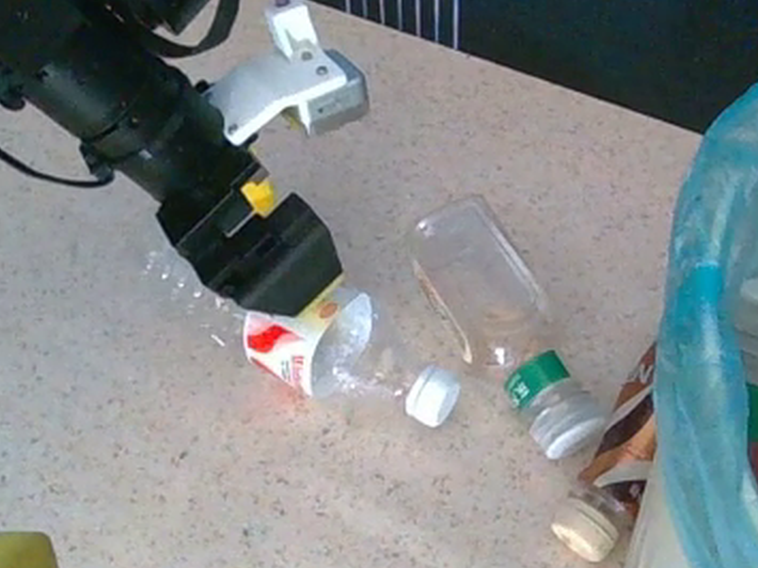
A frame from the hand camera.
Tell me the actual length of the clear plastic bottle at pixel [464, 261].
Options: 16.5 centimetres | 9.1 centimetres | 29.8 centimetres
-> 16.5 centimetres
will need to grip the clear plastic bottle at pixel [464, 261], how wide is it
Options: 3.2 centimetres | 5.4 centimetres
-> 5.4 centimetres
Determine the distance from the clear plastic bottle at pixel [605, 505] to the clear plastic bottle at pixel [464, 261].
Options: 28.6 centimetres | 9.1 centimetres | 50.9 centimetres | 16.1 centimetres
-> 16.1 centimetres
